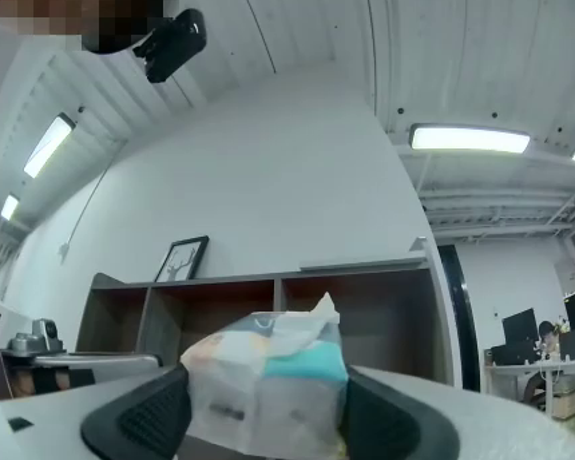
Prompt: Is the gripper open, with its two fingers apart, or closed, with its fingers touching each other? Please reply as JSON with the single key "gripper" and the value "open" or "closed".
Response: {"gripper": "open"}

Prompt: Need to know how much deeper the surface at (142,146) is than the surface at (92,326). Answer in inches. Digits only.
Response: 39.2

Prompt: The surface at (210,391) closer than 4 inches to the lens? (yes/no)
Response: Yes.

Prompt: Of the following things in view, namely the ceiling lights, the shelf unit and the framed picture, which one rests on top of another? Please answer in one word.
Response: Picture

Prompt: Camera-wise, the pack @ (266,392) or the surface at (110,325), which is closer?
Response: pack @ (266,392)

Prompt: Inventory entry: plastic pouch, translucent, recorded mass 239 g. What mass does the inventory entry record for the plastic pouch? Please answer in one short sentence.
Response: The recorded mass is 239 g.

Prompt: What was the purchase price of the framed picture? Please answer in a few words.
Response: The photo cannot tell.

